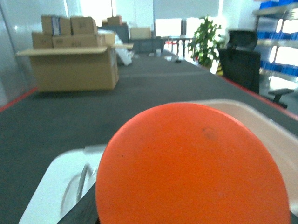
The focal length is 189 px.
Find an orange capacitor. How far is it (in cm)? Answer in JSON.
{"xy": [193, 165], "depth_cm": 6.2}
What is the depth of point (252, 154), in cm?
6.4
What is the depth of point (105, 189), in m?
0.064
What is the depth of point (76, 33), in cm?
108.4
